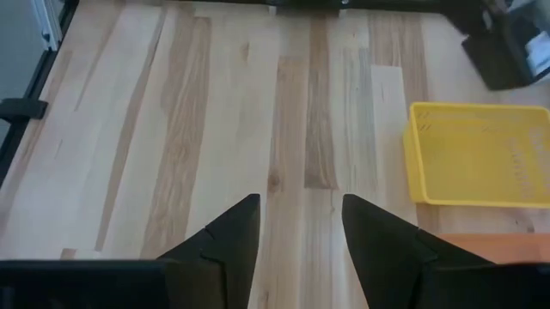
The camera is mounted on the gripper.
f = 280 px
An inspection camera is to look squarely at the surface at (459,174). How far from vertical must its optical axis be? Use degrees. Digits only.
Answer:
1
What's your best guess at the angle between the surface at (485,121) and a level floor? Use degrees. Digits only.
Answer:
78
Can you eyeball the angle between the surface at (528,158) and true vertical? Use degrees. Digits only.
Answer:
12
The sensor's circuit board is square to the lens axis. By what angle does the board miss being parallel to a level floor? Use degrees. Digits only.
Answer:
20
